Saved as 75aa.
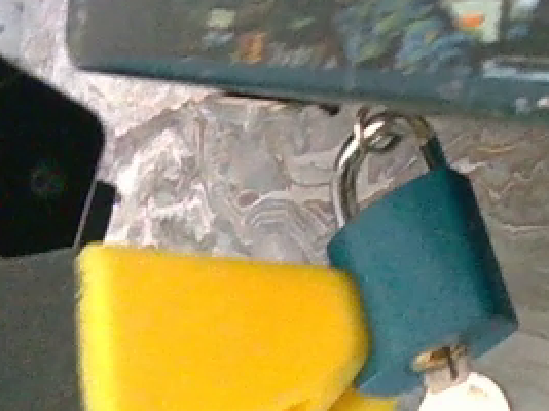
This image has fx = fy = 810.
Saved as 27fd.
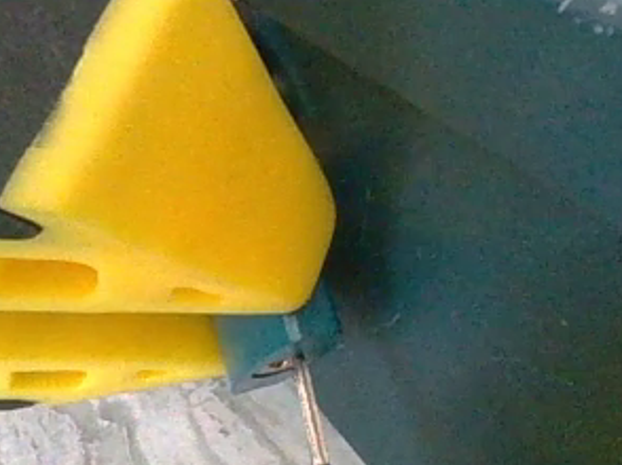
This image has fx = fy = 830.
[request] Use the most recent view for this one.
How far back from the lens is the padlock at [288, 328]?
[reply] ~0.095 m
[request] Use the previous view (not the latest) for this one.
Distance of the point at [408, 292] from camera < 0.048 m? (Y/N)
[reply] N
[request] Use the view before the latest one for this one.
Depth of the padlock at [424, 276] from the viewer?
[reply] ~0.105 m
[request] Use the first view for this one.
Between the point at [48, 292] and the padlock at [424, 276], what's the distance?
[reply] ~0.052 m
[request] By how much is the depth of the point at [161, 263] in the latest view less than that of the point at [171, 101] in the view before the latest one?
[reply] 0.272 m
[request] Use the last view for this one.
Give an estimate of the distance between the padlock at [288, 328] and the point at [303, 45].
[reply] ~0.034 m
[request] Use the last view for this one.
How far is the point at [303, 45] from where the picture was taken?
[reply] ~0.101 m
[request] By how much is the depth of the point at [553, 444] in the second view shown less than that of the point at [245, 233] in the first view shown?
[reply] 0.186 m
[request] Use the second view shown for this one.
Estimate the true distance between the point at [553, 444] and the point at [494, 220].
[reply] ~0.025 m
